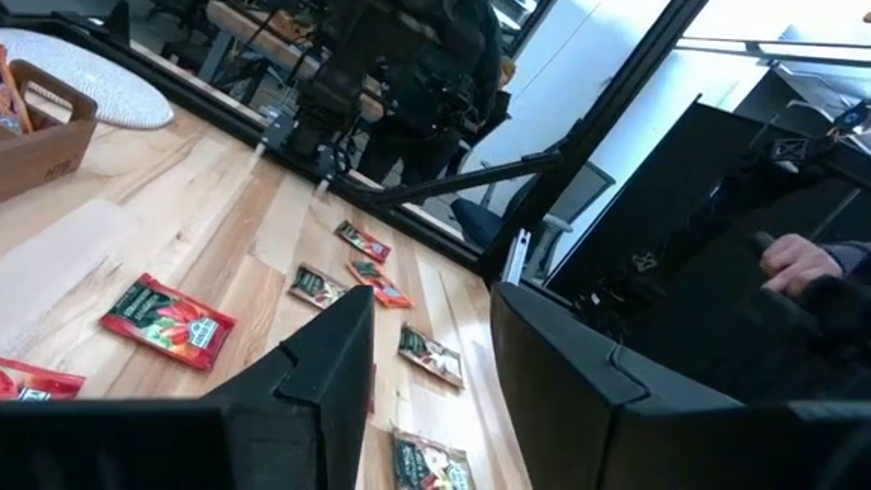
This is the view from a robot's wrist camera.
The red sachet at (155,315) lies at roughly 329 millimeters from the camera.
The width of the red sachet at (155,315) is 74 millimeters.
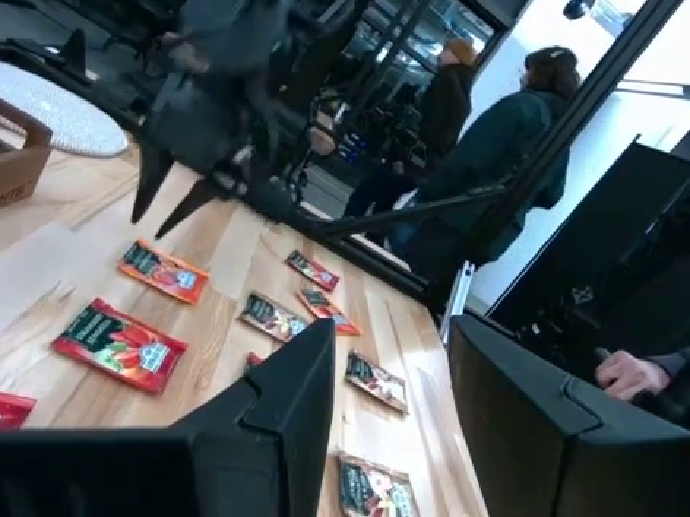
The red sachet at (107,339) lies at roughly 326 millimeters from the camera.
